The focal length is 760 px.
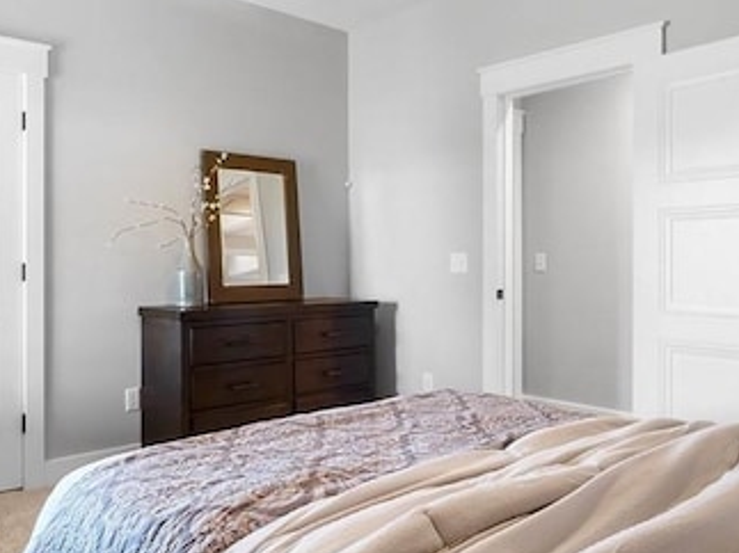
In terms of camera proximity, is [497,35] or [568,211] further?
[568,211]

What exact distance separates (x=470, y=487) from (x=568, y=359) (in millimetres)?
4393

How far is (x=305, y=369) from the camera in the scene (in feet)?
13.7

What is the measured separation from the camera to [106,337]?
3.78 m

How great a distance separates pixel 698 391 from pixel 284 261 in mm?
2287

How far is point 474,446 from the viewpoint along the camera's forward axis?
73.4 inches

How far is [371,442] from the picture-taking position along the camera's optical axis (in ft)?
6.26

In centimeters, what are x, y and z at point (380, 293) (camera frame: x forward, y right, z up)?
(484, 6, -12)

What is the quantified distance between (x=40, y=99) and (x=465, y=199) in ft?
7.46

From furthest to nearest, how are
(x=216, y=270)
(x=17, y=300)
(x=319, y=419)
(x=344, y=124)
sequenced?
(x=344, y=124) > (x=216, y=270) > (x=17, y=300) > (x=319, y=419)

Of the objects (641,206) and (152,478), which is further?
(641,206)

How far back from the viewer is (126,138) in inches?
154

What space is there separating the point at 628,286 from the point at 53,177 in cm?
366

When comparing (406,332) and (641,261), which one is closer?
(641,261)

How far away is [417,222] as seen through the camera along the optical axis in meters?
4.64

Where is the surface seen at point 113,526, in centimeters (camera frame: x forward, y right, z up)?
(139, -49, -48)

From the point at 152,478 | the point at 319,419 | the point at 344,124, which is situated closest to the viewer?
the point at 152,478

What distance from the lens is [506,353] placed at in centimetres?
417

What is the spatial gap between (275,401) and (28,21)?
2198mm

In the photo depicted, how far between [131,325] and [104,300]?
0.20 meters

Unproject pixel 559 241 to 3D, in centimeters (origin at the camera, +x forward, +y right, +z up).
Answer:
(567, 132, 23)

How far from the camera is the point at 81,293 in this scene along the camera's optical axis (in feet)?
12.1

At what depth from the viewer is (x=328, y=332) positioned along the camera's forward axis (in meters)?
4.31
